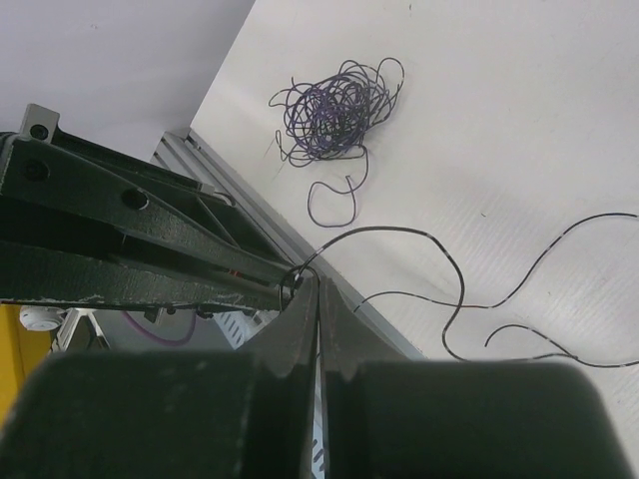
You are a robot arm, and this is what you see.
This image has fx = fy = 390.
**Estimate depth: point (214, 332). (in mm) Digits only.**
518

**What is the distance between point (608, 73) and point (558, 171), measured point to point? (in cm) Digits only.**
8.0

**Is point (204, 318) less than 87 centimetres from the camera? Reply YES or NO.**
YES

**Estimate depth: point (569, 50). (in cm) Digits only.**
31.3

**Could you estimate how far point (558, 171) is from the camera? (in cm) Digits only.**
30.1

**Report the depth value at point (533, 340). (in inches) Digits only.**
11.4

